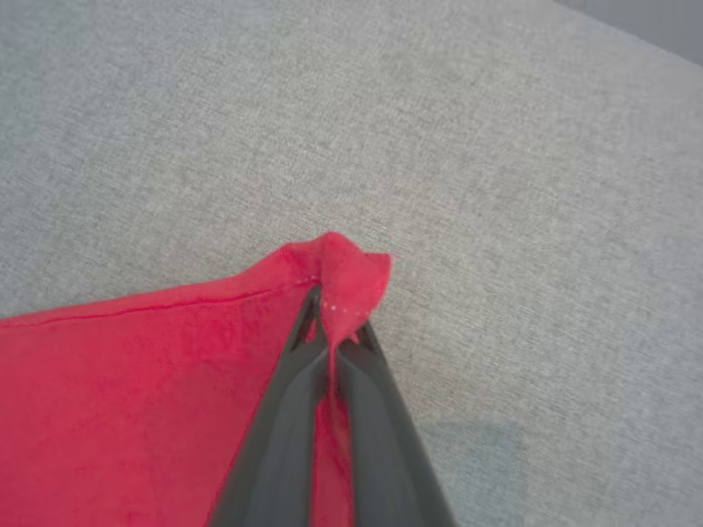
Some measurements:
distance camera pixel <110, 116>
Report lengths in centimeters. approximately 15 centimeters
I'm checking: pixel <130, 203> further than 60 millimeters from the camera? yep
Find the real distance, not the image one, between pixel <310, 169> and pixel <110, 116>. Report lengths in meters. approximately 0.09 meters
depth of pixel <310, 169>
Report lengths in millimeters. approximately 157 millimeters
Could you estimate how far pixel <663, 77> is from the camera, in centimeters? approximately 19 centimeters
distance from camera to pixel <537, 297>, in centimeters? approximately 16 centimeters
